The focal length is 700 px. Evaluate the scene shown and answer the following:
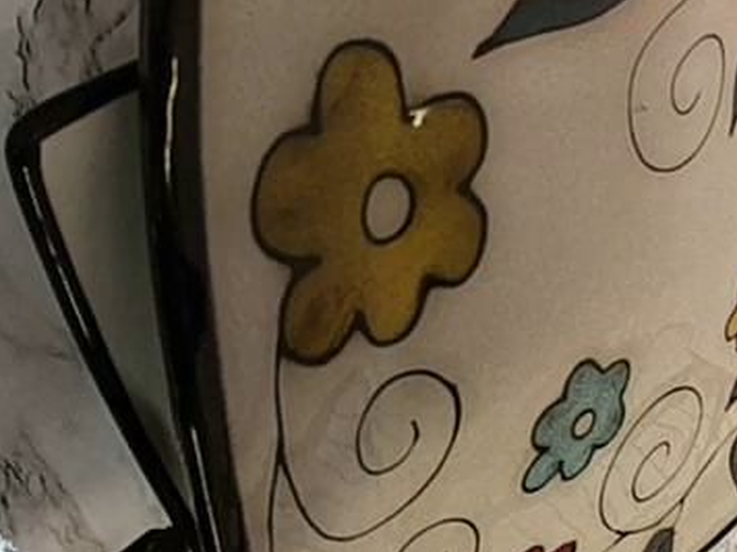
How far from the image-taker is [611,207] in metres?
0.136

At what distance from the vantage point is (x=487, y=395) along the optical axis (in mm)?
137

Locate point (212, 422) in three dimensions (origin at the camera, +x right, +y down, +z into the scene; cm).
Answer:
(-2.3, 2.2, 10.1)

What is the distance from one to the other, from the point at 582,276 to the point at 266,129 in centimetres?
7.9

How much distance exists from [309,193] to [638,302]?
9.4cm

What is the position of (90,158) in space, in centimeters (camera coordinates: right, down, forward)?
(-4.3, -1.7, 10.0)

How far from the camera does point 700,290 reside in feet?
0.550

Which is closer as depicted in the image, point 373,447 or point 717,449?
point 373,447

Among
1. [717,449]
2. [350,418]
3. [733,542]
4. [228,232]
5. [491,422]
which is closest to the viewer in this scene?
[228,232]

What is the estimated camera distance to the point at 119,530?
13.4cm

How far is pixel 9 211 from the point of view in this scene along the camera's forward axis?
0.342ft

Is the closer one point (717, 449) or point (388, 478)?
point (388, 478)

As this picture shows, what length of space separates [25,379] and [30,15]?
0.062 metres

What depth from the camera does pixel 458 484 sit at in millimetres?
143

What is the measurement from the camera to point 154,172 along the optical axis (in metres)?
0.084

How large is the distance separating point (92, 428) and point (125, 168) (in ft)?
0.172

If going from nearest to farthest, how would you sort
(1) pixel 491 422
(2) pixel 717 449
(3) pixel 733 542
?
(1) pixel 491 422 < (2) pixel 717 449 < (3) pixel 733 542

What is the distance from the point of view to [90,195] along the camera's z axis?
4.00 inches

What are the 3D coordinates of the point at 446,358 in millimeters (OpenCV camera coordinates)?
(14, 15, 126)

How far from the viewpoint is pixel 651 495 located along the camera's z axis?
7.62 inches

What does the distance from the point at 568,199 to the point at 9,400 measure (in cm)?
11.0

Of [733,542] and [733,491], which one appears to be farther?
[733,542]

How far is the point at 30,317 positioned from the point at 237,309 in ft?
0.144
